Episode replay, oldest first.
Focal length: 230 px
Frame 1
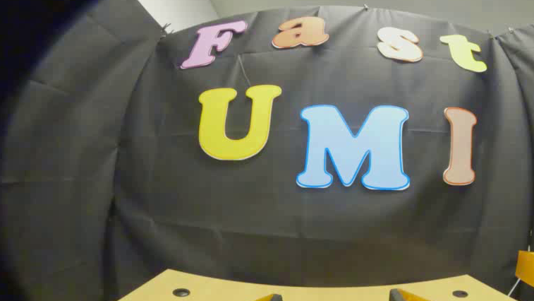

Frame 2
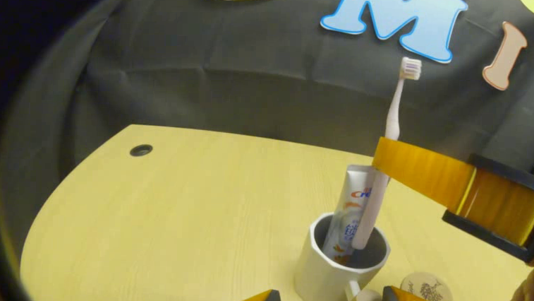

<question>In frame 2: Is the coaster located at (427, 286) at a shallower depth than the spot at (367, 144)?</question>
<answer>yes</answer>
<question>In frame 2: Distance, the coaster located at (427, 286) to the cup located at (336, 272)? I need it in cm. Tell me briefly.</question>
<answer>My estimate is 21.6 centimeters.</answer>
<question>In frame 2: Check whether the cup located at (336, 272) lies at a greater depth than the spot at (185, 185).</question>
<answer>no</answer>
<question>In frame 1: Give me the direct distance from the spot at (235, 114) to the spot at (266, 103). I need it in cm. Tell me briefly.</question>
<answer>Estimated: 9.6 centimeters.</answer>
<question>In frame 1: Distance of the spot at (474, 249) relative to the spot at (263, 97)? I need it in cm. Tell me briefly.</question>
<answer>Just about 81.8 centimeters.</answer>
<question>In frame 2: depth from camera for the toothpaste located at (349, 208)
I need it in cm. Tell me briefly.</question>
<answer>The camera is 16.7 centimeters from the toothpaste located at (349, 208).</answer>
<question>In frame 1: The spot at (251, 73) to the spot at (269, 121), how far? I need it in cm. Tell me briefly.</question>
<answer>Estimated: 21.3 centimeters.</answer>
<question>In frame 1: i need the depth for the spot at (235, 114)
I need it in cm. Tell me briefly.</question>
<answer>Around 66.9 centimeters.</answer>
